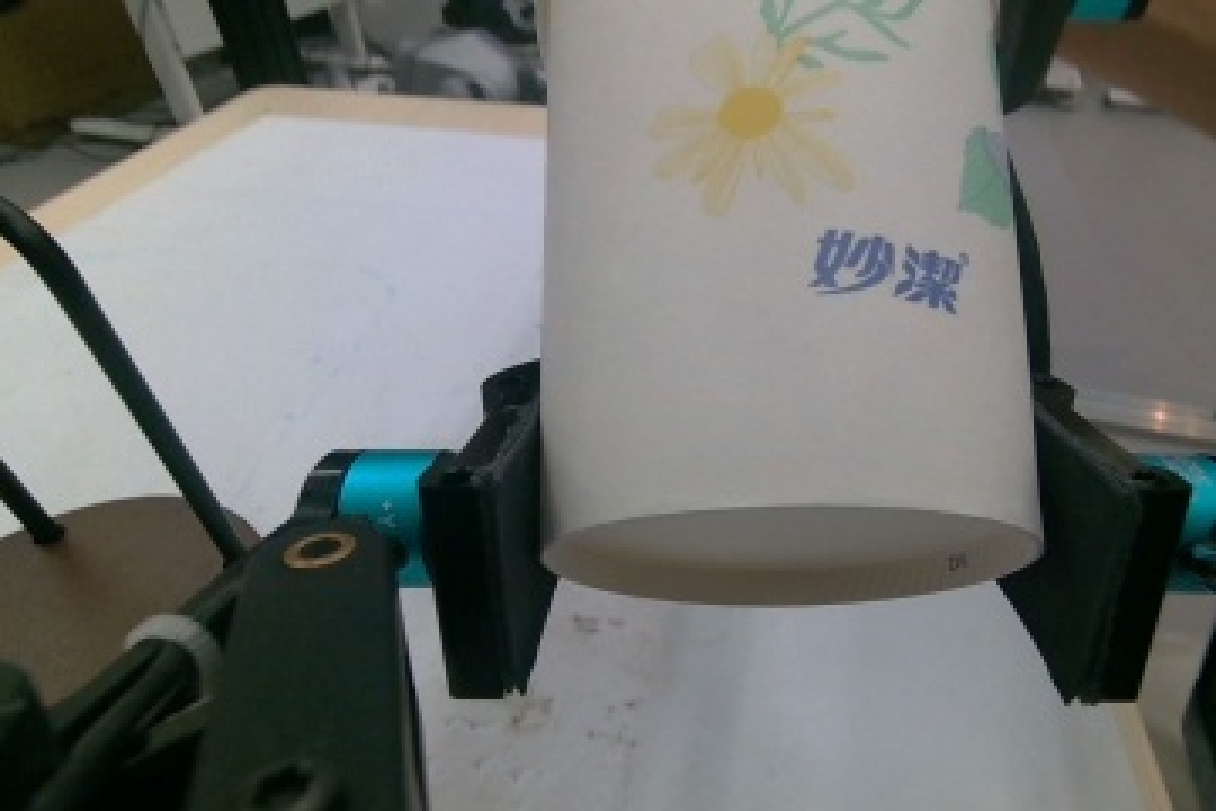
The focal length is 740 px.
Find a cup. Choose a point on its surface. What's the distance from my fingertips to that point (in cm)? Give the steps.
Where the fingertips would meet: at (765, 454), depth ≈ 11.4 cm
Cup: at (781, 305), depth ≈ 6.9 cm
Forward = object depth - fingertip depth = 6.9 - 11.4 = -4.5 cm
Right of the fingertips ≈ -0.2 cm
Down from the fingertips ≈ -1.7 cm
Distance = sqrt(forward^2 + right^2 + down^2) = sqrt((-4.5)^2 + (-0.2)^2 + (-1.7)^2) = 4.8 cm
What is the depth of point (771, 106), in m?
0.070
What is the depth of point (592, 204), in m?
0.077
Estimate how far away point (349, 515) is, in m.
0.079
